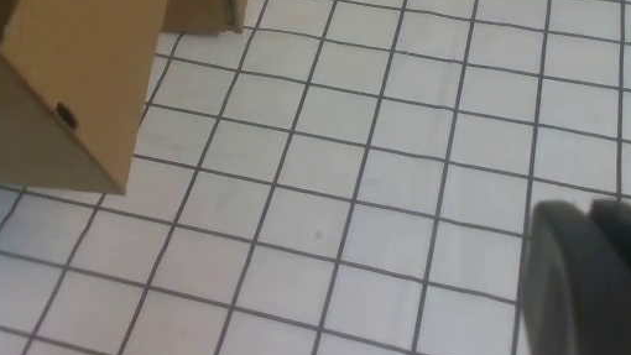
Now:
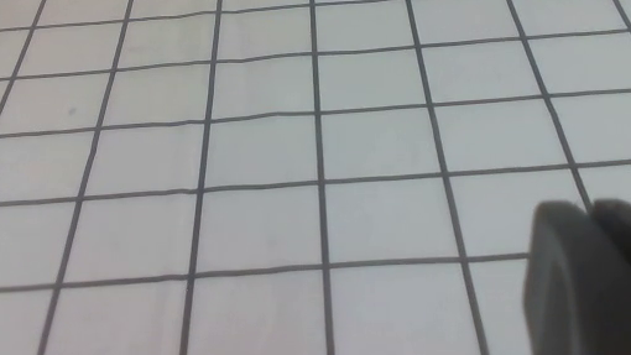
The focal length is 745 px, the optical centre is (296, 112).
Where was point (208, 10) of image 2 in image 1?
[438, 157]
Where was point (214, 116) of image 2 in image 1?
[432, 279]
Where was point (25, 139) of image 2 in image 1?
[281, 253]
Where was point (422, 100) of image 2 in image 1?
hidden
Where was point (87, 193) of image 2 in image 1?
[325, 326]
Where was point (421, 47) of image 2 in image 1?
hidden
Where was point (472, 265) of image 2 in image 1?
out of view
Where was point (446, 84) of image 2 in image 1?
out of view
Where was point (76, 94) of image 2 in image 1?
[322, 218]
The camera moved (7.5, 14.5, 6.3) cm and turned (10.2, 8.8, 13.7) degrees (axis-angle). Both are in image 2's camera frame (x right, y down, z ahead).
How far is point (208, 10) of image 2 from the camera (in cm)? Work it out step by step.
Same point in image 1: (438, 157)
Lens distortion: small
With the camera's turn undone = (438, 157) rotated by (-10.2, -8.8, -13.7) degrees = (347, 268)
Shift in y = 268 - 10 = 258 px
Pixels from centre = 268 - 112 = 156 px
Depth = (focal length * move down - pixels from centre * move ahead) / shift = (745 * 14.5 - 156 * 6.3) / 258 = (10802.5 - 982.8) / 258 = 9819.7 / 258 = 38.1 cm
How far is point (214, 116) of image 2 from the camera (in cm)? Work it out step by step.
Same point in image 1: (432, 279)
Lens distortion: small
With the camera's turn undone = (432, 279) rotated by (-10.2, -8.8, -13.7) degrees = (374, 394)
Shift in y = 394 - 116 = 278 px
Pixels from centre = 394 - 112 = 282 px
Depth = (focal length * move down - pixels from centre * move ahead) / shift = (745 * 14.5 - 282 * 6.3) / 278 = (10802.5 - 1776.6) / 278 = 9025.9 / 278 = 32.5 cm
